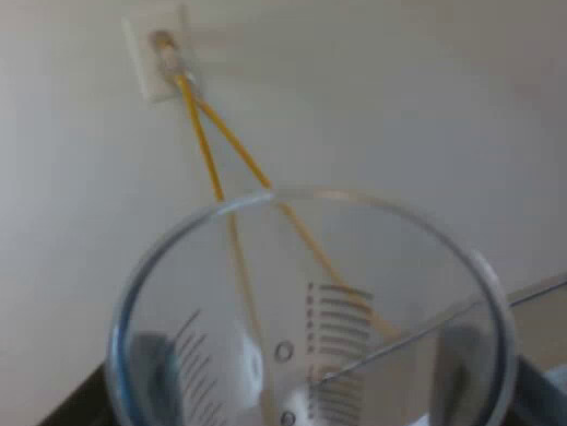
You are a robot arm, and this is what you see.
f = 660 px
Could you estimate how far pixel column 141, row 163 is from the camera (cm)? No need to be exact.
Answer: approximately 94 cm
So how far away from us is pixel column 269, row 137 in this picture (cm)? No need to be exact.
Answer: approximately 99 cm
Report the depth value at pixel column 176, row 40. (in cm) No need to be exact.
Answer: approximately 91 cm
